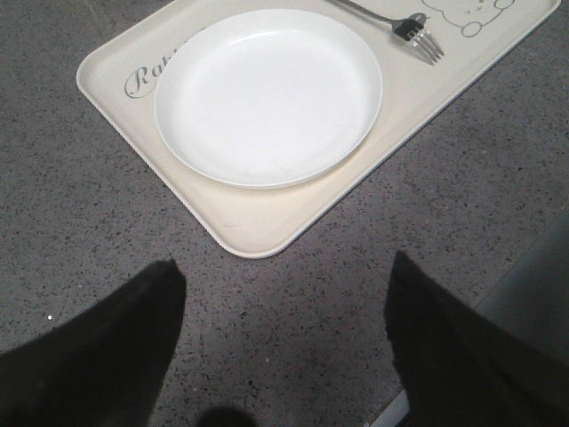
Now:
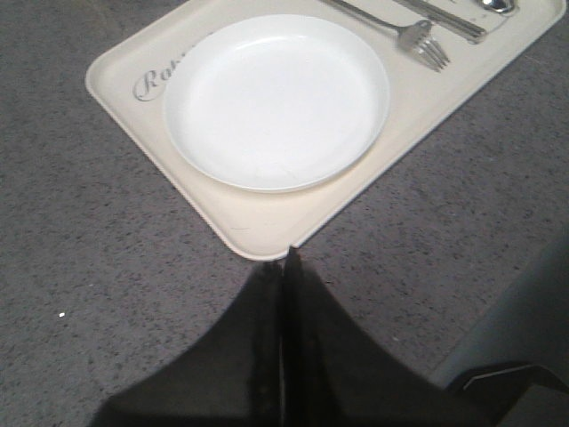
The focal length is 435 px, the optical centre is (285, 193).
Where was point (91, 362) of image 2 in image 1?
hidden
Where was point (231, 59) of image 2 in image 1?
[222, 54]
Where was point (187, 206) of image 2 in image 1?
[177, 204]
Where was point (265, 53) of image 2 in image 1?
[256, 48]
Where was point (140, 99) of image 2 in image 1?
[131, 96]
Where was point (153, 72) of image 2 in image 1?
[144, 68]
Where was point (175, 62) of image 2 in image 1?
[167, 58]
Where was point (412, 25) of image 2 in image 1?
[407, 18]
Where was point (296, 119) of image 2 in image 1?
[288, 114]
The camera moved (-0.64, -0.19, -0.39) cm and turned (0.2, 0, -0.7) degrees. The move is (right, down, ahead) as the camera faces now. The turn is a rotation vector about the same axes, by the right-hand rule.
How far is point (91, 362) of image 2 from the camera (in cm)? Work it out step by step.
In image 1: hidden, so can't triangulate
Depth ≈ 28.5 cm
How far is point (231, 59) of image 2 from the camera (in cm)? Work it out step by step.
In image 1: (222, 54)
Lens distortion: small
With the camera's turn undone = (222, 54) rotated by (-0.2, 0, 0.7) degrees = (224, 55)
Parallax in x = 224 − 231 = -7 px, too small to triangulate
Depth ≈ 40.1 cm
